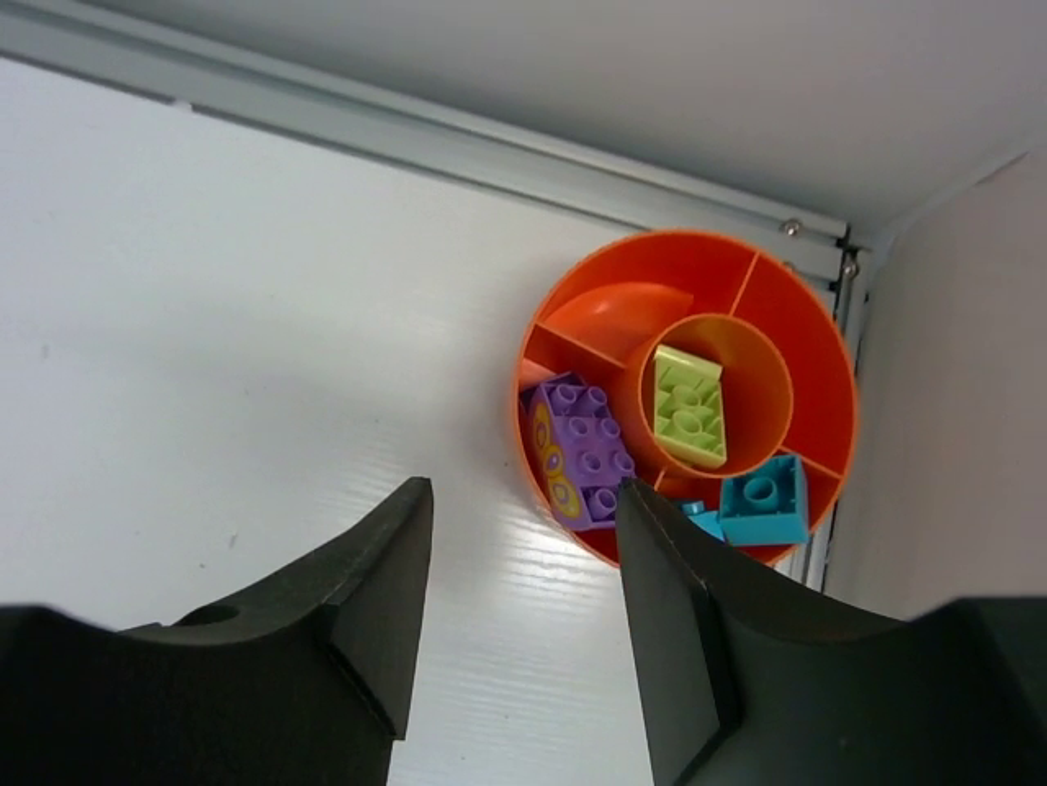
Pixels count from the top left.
- Do you know how wide the purple brick at 583,457 is?
Options: 6.9 centimeters | 3.4 centimeters | 0.8 centimeters | 1.7 centimeters
- 3.4 centimeters
- which one is more distant the round orange tub or the purple brick at 583,457
Options: the purple brick | the round orange tub
- the round orange tub
- Can u tell how long the purple brick at 583,457 is
Options: 6.5 centimeters | 3.1 centimeters | 4.5 centimeters
- 6.5 centimeters
- I need the actual distance from the round orange tub at 699,293 to the purple brick at 583,457, not the on-screen one.
Options: 3.6 centimeters | 13.4 centimeters | 1.9 centimeters | 7.0 centimeters
- 13.4 centimeters
